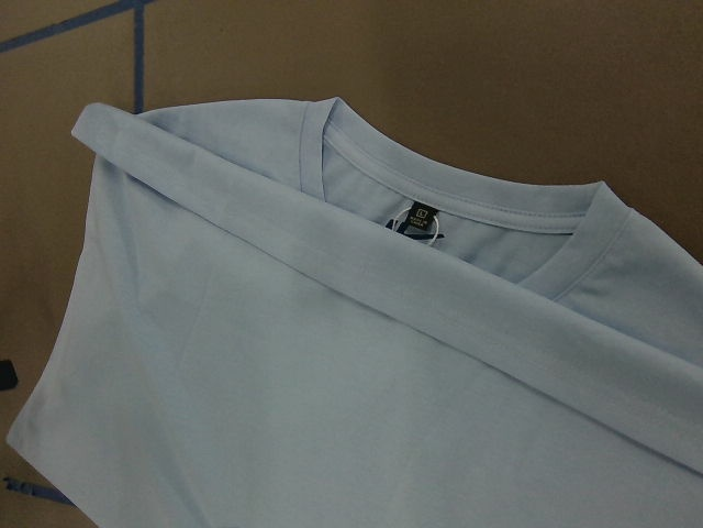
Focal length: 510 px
At what distance from the camera does the spot at column 6, row 480 appear, in cm? Just the number. 45.3
Distance of the spot at column 256, row 153 from the lens, in cm? Just the number. 34.5
How far are the spot at column 336, row 443 and the spot at column 475, row 289 from each other, in cm? Just the number. 12.9
the depth at the spot at column 475, row 289, in cm? Just the number. 28.2
I want to know how far the spot at column 82, row 249 is from the camera. I need it in cm. Just the number. 41.3
does the spot at column 152, row 513 sit further than 50cm away from the lens
(Y/N) N
I'd like the distance from the camera to the spot at column 336, row 443. I need it in cm. Just the number. 31.5
